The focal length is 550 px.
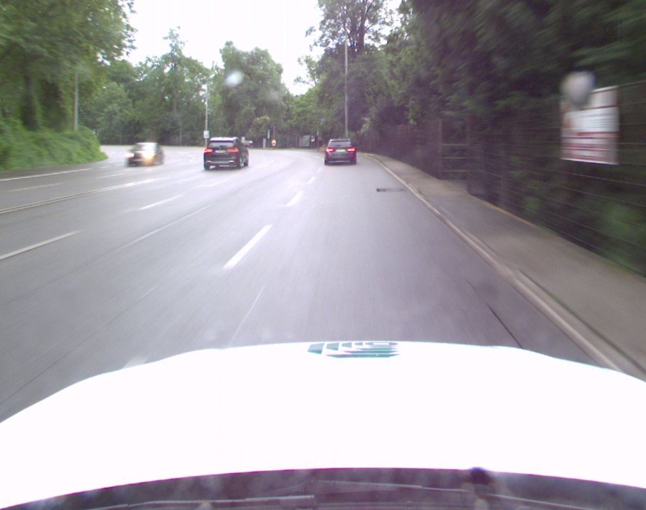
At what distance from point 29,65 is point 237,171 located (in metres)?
25.5

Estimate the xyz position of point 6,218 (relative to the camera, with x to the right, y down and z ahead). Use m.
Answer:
(-6.14, -0.75, 11.14)

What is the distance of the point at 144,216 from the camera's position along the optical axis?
1115cm

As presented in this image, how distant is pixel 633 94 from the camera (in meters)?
6.46

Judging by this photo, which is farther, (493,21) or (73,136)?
(73,136)

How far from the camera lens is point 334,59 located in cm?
5796

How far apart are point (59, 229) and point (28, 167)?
2671cm

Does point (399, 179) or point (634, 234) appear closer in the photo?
point (634, 234)

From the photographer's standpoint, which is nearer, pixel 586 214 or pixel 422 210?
pixel 586 214

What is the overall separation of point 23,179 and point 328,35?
40642 mm

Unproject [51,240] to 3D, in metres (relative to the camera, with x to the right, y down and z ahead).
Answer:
(-4.06, -0.25, 8.63)

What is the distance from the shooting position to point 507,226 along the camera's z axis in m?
8.28

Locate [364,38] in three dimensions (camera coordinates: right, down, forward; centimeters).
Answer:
(418, -2125, 5232)

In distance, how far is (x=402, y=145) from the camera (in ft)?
95.4

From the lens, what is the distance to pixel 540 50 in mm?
8240

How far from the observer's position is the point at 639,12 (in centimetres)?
631

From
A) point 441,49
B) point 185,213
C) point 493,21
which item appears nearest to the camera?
point 493,21

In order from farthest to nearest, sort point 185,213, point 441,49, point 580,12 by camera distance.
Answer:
1. point 185,213
2. point 441,49
3. point 580,12

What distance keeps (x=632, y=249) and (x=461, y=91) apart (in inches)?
241

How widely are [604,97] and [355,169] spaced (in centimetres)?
1852

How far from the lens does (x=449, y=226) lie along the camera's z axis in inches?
363

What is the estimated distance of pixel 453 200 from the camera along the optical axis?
1164cm

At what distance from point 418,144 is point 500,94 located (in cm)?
1283
